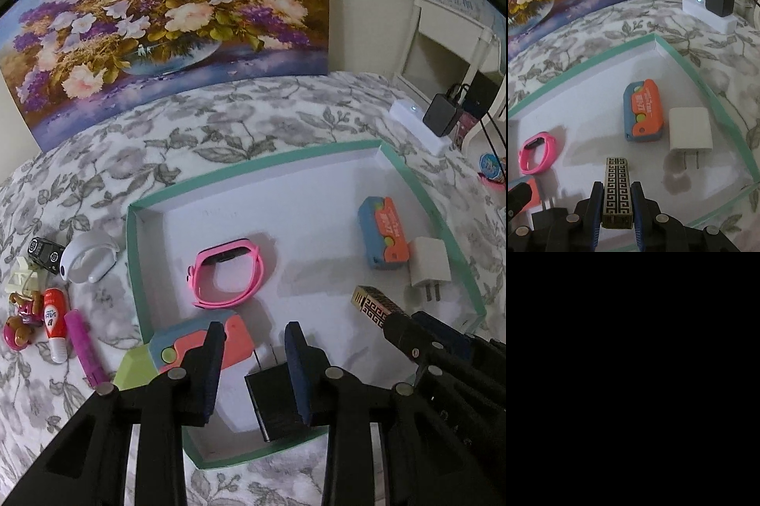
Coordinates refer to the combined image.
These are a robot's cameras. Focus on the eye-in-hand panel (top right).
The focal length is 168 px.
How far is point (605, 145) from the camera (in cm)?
19.3
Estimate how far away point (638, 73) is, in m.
0.215
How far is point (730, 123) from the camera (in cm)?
13.6
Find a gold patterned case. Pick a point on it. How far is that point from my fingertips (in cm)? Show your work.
Where the fingertips would meet: at (616, 188), depth ≈ 12.9 cm
Gold patterned case: at (617, 192), depth ≈ 10.9 cm
Ahead = object depth - fingertip depth = 10.9 - 12.9 = -2.0 cm
Right of the fingertips ≈ 0.1 cm
Down from the fingertips ≈ -0.3 cm
Straight-line distance = √(ahead² + right² + down²) = √((-2.0)² + 0.1² + (-0.3)²) = 2.0 cm
